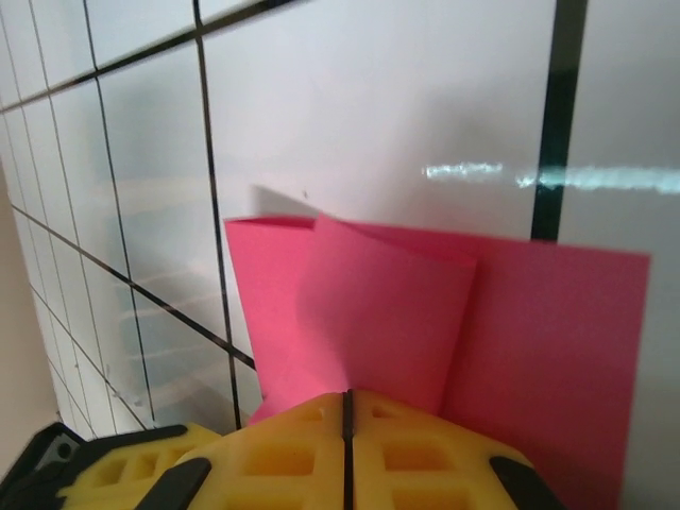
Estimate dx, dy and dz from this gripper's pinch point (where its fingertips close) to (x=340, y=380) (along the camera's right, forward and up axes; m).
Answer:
(-0.002, 0.002, 0.007)

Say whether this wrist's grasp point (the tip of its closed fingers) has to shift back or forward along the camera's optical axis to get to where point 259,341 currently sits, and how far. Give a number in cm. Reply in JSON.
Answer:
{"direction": "forward", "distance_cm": 2.4}

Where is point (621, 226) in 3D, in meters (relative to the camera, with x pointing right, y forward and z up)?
(0.037, 0.055, 0.004)

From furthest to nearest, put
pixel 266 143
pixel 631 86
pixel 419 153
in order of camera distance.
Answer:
pixel 266 143
pixel 419 153
pixel 631 86

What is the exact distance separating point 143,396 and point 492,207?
240mm

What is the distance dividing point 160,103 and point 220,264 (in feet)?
0.200

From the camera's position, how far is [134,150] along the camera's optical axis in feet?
0.567

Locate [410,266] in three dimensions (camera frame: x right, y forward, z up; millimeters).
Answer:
(13, 75, -1)

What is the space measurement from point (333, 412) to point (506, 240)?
0.043 metres

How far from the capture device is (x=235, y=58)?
4.26 inches

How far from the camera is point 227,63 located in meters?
0.111

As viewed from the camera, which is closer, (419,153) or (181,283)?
(419,153)

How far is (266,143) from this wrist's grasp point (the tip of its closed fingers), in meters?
0.068

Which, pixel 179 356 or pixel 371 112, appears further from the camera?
pixel 179 356

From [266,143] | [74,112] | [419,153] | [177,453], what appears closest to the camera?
[419,153]

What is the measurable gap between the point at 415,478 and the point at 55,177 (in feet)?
1.065

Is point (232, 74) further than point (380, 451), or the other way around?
point (232, 74)

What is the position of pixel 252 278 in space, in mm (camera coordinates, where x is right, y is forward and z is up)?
(-23, 110, -5)

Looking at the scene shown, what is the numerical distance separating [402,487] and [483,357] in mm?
27

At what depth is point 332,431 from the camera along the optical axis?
2.80 inches

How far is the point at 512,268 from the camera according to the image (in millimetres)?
66

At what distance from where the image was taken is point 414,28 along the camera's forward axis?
2.75 inches

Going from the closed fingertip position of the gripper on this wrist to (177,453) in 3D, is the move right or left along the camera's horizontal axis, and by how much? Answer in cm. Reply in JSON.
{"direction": "left", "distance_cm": 5.6}

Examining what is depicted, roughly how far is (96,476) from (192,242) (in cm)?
8.2

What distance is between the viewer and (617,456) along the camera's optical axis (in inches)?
2.39

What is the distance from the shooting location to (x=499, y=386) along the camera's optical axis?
7.1 centimetres

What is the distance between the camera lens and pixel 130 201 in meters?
0.189
